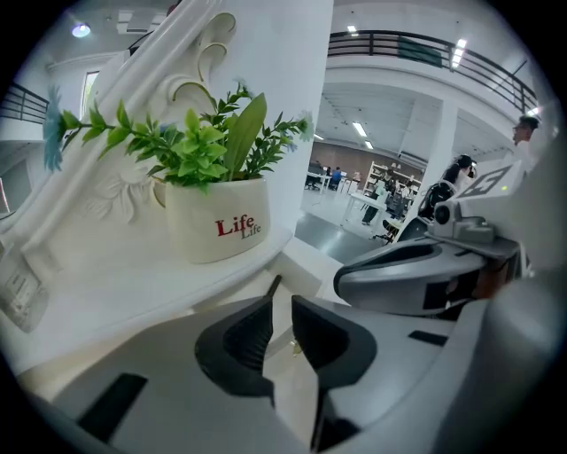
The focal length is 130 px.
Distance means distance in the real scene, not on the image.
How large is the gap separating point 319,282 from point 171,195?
0.589 feet

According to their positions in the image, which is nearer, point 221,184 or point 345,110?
point 221,184

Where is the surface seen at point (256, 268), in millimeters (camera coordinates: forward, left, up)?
(142, 27, -43)

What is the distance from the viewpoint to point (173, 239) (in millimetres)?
117

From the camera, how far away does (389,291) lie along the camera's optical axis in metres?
0.064

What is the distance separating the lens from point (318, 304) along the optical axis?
0.082 m

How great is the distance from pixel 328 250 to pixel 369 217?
1793 millimetres

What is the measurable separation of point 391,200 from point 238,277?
14.141ft

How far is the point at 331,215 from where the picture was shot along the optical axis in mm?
3069

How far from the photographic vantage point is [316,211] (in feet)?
10.322

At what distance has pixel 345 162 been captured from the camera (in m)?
4.508

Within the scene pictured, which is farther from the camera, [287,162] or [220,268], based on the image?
[287,162]

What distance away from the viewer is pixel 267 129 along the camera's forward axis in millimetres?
120

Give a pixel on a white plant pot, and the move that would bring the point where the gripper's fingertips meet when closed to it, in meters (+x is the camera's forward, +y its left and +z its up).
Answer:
[214, 226], offset (-0.001, 0.066, 0.056)

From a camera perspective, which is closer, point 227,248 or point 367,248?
point 227,248

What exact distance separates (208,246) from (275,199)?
303mm

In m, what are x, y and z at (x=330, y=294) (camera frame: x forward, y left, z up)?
(0.226, -0.090, -0.123)

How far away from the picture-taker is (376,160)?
156.08 inches
